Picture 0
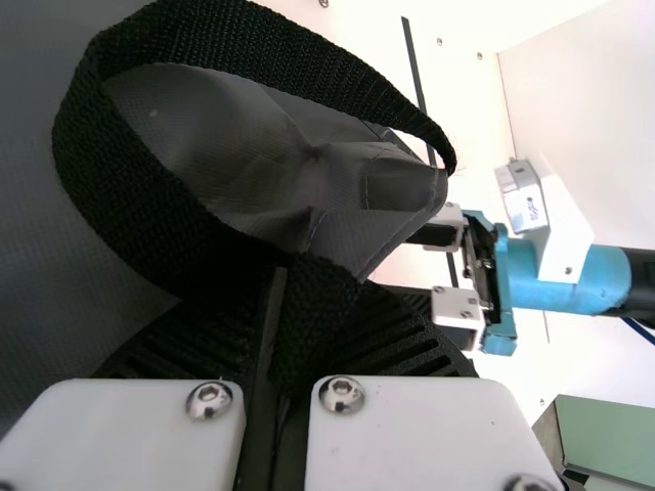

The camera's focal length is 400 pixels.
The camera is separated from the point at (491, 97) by 29.6 inches.
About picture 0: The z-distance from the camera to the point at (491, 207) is 27.5 inches.
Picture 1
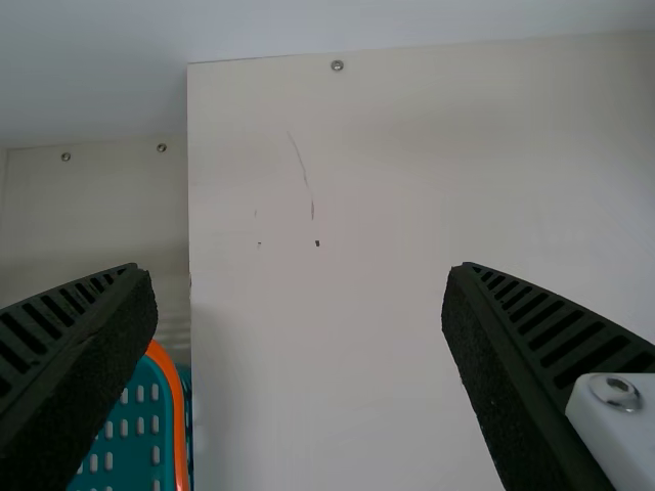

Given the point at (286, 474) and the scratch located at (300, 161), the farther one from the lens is the scratch located at (300, 161).
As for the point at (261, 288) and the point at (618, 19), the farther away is the point at (618, 19).
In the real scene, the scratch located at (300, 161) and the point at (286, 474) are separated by 12.0 inches, point to point.
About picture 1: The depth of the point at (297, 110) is 17.8 inches.
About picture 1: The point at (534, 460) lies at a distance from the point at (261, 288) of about 13.6 inches.
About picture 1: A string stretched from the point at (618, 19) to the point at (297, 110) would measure 15.3 inches.
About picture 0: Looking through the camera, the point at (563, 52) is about 28.3 inches away.
